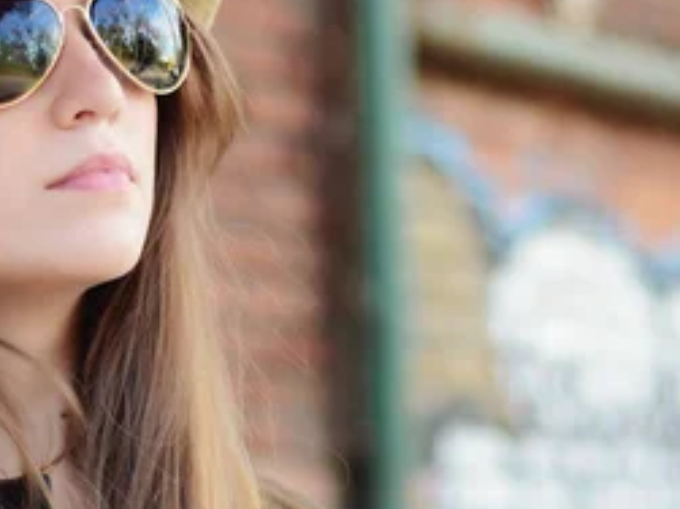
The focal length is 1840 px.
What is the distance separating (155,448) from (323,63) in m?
2.34

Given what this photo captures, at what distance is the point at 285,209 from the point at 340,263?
0.56 ft

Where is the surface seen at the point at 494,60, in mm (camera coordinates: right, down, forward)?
(372, -466, 4444)

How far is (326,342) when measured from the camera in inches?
155

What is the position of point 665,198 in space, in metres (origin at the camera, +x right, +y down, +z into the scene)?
(0.92, -0.16, 5.20)

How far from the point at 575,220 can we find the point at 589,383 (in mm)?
434

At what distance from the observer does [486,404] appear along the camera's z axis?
176 inches

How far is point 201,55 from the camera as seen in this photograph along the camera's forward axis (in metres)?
1.83

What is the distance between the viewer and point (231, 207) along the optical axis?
3743mm

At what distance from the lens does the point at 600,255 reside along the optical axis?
493 centimetres

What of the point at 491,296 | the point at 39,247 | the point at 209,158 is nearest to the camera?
the point at 39,247

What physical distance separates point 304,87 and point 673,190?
5.33ft

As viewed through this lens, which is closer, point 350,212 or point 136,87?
point 136,87

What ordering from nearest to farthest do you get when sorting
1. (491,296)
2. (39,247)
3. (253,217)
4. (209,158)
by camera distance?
(39,247), (209,158), (253,217), (491,296)

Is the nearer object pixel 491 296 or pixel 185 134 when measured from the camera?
pixel 185 134

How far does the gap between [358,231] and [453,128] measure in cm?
63

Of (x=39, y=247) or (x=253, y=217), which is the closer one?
(x=39, y=247)

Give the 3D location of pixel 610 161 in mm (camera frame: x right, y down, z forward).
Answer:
(736, -254, 4993)

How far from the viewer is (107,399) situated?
1.78m

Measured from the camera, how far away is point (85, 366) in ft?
5.92

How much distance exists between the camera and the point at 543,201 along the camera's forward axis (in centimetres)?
472

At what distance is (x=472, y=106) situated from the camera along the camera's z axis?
4.50 metres

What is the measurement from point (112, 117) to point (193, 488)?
1.20 ft
